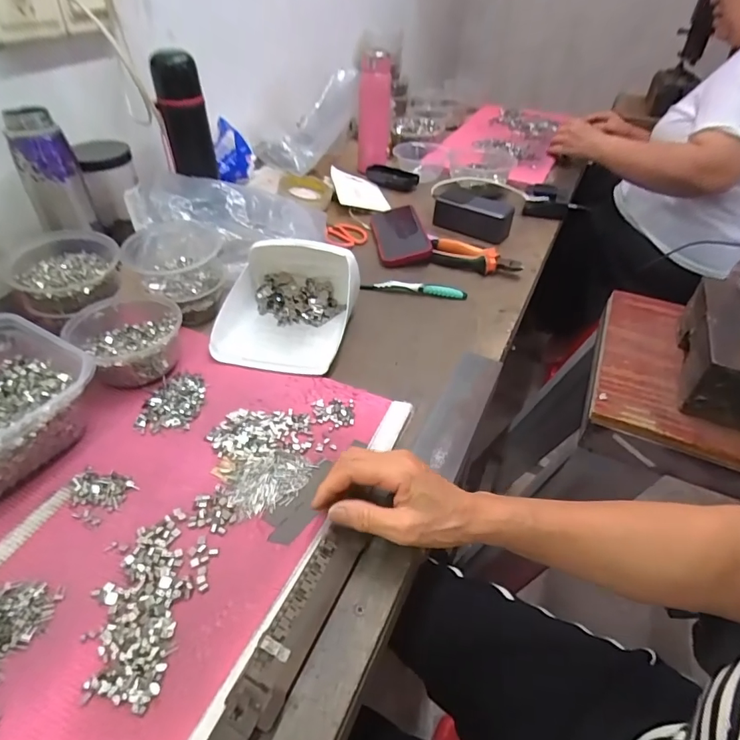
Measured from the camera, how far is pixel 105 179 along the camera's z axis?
678 millimetres

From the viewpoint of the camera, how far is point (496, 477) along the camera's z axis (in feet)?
3.788

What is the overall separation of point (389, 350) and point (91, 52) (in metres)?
0.588

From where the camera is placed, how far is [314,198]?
87.0 cm

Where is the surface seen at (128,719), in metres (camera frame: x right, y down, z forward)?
(-0.151, 0.218, 0.290)

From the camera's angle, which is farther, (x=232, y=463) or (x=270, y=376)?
(x=270, y=376)

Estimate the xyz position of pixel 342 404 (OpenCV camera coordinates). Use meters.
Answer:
(-0.029, 0.036, 0.486)

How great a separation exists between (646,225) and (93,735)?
118.7cm

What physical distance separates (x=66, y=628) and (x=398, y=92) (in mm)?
1412

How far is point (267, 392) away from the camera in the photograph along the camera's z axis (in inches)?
19.72

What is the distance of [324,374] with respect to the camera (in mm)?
525

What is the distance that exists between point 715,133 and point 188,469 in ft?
3.433

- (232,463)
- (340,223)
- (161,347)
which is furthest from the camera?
(340,223)

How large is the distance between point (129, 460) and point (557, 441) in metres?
0.827

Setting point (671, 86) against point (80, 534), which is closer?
point (80, 534)

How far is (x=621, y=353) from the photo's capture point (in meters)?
0.634

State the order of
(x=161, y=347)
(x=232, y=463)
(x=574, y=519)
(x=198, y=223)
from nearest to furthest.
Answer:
(x=574, y=519) → (x=232, y=463) → (x=161, y=347) → (x=198, y=223)

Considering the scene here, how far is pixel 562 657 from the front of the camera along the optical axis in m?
0.471

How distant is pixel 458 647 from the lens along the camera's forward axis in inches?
19.63

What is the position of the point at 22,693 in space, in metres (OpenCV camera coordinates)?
(-0.223, 0.208, 0.299)

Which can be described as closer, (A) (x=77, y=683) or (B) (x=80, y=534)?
(A) (x=77, y=683)

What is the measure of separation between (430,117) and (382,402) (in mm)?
943

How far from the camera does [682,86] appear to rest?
1337 millimetres
